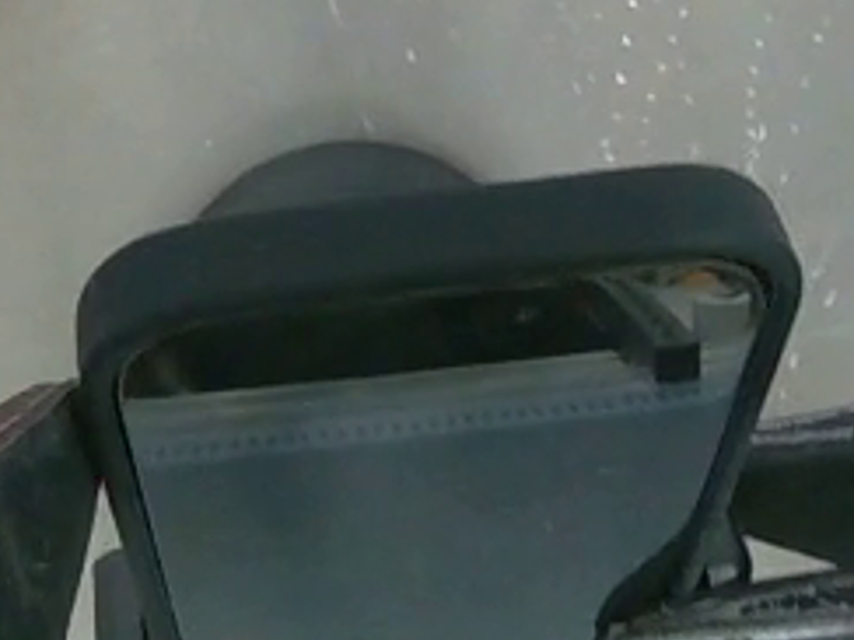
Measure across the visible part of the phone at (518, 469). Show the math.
Real size: about 7.5 cm
Edges: (116, 522), (751, 440)
Apparent size = sqrt((751 - 116)^2 + (522 - 440)^2) = 640 px
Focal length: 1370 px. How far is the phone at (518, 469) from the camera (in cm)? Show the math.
Distance = focal length * real size / apparent size = 1370 * 7.5 / 640 = 16.1 cm
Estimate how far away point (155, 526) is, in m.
0.159
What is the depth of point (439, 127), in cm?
40.6
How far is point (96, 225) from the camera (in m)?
0.387
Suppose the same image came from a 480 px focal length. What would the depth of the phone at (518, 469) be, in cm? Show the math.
Distance = focal length * real size / apparent size = 480 * 7.5 / 640 = 5.6 cm
